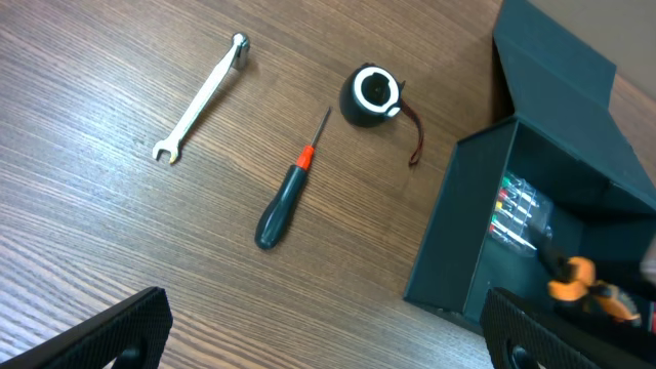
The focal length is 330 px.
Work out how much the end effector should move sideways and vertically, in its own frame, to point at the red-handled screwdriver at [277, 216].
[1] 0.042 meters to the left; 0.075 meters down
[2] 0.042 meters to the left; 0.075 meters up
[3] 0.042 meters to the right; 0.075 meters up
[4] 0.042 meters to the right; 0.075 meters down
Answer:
1
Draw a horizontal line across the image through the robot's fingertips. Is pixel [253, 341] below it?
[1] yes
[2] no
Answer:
1
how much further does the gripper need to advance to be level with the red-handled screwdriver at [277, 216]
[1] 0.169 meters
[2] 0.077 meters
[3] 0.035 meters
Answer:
1
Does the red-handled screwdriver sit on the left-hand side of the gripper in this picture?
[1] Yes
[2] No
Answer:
1
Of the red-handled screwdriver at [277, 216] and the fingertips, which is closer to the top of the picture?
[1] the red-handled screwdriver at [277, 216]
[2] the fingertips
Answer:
1
